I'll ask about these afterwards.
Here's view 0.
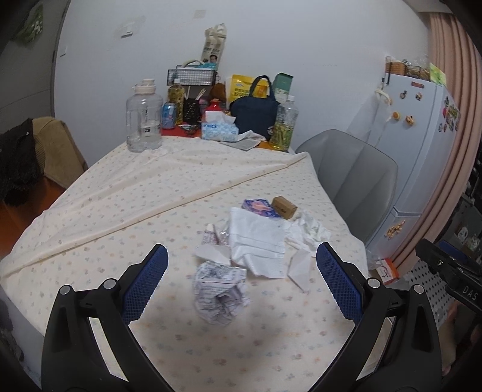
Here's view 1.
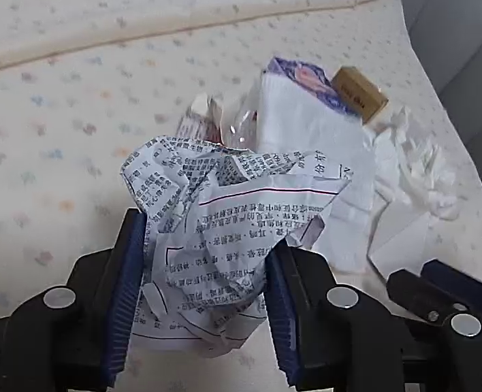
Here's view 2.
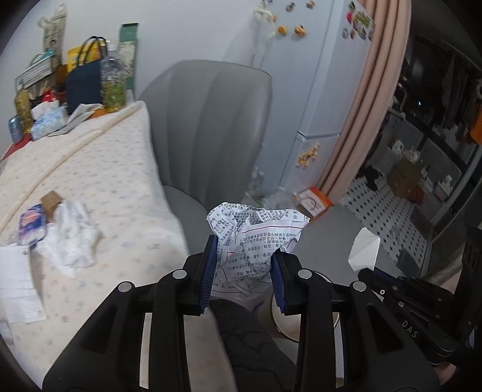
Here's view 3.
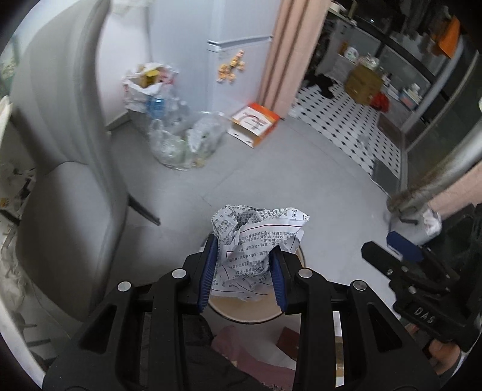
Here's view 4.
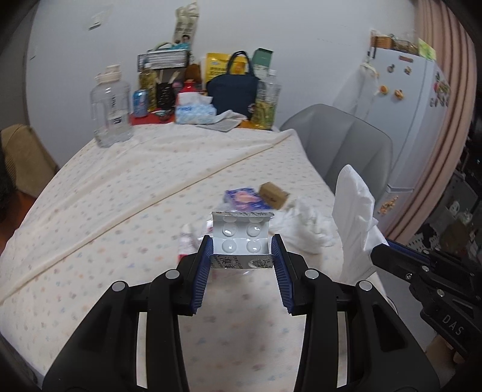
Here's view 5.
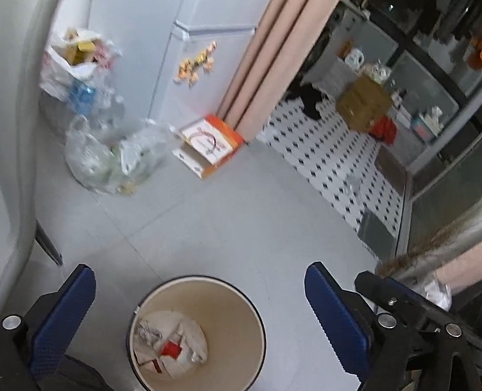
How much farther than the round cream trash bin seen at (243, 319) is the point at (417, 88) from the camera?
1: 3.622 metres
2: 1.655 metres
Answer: 2
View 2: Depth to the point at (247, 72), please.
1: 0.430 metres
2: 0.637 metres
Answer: 1
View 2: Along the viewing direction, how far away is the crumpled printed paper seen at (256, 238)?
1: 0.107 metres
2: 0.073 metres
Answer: 1
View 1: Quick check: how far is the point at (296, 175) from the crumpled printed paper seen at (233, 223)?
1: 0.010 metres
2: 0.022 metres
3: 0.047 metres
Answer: 2
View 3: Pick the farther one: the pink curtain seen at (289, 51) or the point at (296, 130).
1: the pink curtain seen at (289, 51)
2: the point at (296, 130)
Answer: 2
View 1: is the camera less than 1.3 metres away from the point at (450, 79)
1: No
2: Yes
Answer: 2
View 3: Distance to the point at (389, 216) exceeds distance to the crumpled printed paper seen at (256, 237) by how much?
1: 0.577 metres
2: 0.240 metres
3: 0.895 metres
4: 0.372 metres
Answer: 3
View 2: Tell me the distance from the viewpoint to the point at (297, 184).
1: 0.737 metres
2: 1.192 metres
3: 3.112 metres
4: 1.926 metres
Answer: 2
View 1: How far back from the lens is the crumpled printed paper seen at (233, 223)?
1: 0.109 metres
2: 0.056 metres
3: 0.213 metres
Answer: 1
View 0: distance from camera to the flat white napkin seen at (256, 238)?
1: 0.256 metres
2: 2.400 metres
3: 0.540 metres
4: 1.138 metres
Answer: 1
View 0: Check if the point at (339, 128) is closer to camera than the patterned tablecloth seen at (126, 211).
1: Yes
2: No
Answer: 2
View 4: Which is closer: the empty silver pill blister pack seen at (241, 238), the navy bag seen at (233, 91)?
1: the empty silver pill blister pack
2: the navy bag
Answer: 1
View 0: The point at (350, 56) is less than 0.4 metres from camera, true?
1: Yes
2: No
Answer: 2
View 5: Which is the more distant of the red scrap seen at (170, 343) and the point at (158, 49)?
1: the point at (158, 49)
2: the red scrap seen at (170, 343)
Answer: 1
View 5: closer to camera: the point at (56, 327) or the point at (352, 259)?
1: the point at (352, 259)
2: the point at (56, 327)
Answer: 2
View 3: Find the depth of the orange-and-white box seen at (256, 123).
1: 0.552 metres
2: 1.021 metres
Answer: 2
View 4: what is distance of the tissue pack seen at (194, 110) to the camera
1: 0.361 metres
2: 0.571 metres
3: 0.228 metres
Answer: 2
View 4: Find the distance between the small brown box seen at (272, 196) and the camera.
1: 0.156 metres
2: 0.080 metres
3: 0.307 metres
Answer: 3
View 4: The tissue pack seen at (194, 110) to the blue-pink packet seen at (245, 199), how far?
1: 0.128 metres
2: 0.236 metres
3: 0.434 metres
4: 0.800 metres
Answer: 3
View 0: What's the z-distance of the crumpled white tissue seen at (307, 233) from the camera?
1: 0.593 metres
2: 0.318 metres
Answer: 2
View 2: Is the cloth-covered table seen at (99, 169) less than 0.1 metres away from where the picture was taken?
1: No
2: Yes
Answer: 1
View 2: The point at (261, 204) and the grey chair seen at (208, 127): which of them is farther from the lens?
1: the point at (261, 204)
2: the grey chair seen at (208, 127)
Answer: 1
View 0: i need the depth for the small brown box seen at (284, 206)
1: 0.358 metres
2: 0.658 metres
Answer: 1
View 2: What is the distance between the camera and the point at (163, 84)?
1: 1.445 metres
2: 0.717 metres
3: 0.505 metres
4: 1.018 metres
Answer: 3
